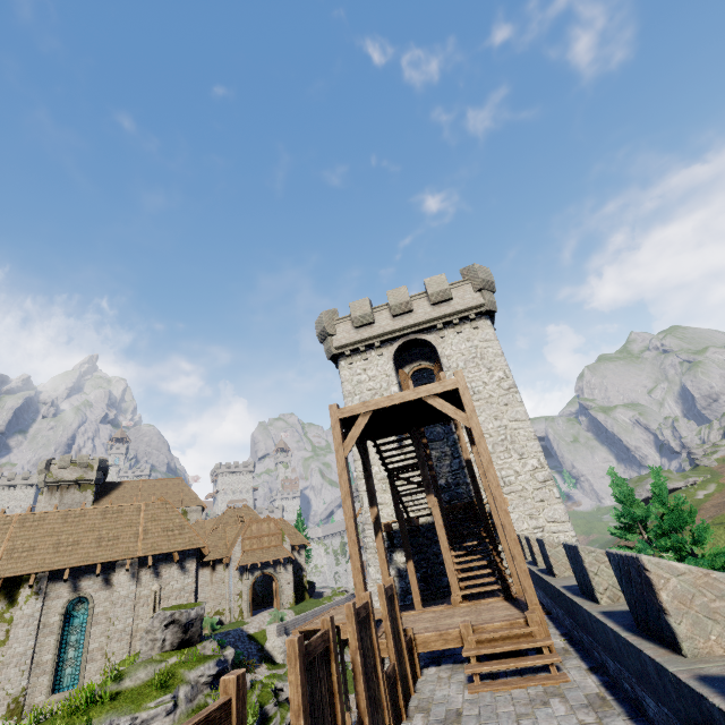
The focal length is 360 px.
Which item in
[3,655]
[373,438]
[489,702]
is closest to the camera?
[489,702]

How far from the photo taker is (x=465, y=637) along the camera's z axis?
7773mm

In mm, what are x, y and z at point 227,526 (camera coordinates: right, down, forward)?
(-17703, 21407, 47406)

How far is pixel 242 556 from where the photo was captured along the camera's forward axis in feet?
126

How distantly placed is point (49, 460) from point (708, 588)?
70390mm

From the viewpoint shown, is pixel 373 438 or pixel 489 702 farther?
pixel 373 438

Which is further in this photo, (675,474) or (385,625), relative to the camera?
(675,474)

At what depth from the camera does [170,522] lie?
22469 millimetres

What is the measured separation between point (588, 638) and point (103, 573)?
22968 millimetres

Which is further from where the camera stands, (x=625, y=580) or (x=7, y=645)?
(x=7, y=645)

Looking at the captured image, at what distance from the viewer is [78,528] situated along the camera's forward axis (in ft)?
67.1

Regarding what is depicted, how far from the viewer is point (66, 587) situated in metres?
18.6

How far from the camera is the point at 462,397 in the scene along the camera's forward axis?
10172 millimetres

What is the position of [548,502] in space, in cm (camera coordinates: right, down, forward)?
(890, 668, 1731)

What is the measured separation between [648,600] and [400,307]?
19.6 metres

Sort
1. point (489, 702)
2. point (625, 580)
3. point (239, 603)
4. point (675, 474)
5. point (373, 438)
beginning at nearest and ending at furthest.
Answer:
point (625, 580) → point (489, 702) → point (373, 438) → point (239, 603) → point (675, 474)

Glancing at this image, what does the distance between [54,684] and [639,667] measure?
24.7m

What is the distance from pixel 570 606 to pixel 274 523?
39349 mm

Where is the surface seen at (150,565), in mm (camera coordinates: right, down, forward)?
(-11737, 11236, 20031)

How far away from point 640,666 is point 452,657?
555cm

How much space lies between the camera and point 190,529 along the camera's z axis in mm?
22453

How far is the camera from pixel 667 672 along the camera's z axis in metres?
3.73

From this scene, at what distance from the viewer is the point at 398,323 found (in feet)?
75.2
